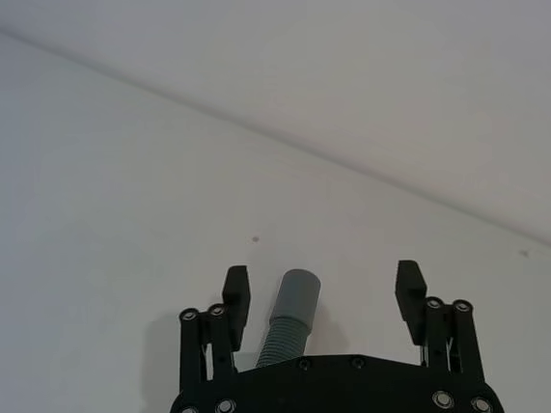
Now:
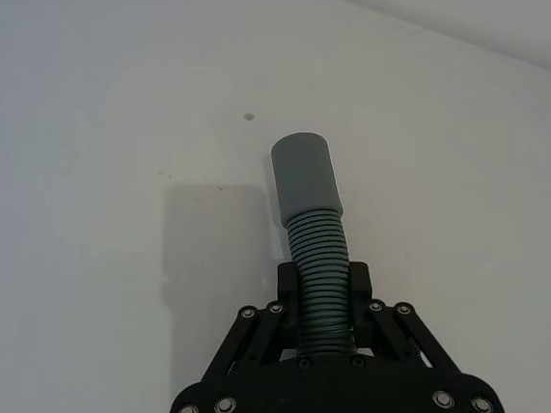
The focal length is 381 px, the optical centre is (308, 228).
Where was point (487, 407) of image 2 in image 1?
on the gripper
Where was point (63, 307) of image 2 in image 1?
[111, 367]
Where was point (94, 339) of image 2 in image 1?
[131, 391]
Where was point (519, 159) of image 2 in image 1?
[452, 286]
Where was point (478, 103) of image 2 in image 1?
[424, 243]
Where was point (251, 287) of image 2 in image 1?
[247, 364]
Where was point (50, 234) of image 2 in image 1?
[106, 315]
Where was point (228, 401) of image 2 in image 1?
on the gripper
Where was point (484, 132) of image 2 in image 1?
[427, 265]
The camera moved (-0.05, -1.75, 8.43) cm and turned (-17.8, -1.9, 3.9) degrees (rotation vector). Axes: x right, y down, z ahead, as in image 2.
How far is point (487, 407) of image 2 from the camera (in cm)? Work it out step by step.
In image 1: it moves with the camera, so can't triangulate
Depth ≈ 10.5 cm
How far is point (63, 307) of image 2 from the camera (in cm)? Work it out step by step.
In image 1: (111, 367)
Lens distortion: small
Corrected for the turn = (111, 367) rotated by (17.8, 1.9, -3.9) degrees = (144, 253)
Parallax in x = 144 - 63 = 81 px
Pixels from centre = 144 - 308 = -164 px
Depth = (focal length * move right - pixels from centre * move ahead) / parallax = (381 * (-0.05) - (-164) * 8.43) / 81 = (-19.05 - (-1382.52)) / 81 = 1363.47 / 81 = 16.8 cm
